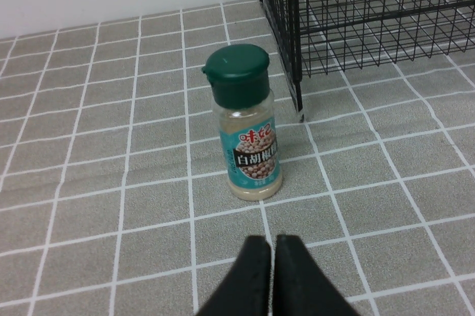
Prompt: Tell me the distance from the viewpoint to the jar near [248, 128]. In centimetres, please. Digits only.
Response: 27.2

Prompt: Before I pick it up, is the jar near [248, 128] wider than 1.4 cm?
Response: yep

